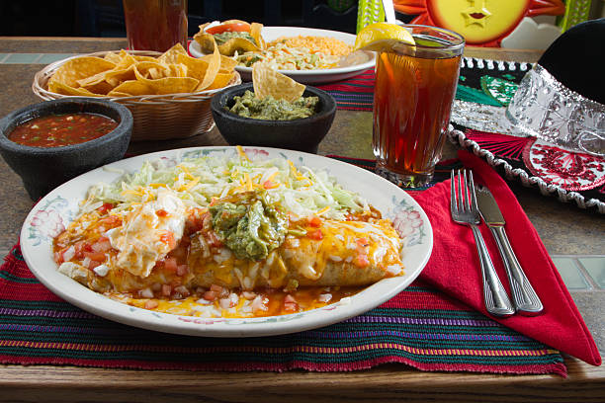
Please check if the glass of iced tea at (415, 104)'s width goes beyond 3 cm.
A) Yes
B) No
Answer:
A
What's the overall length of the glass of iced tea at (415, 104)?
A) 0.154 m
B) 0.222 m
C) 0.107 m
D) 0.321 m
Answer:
A
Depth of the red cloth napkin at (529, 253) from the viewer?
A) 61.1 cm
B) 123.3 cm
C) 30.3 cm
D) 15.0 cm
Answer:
A
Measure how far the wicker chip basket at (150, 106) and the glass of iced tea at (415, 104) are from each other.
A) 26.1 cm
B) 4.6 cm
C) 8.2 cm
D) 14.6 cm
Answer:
A
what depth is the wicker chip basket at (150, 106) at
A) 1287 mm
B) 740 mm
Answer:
B
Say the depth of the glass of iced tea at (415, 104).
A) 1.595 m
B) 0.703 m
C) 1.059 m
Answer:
B
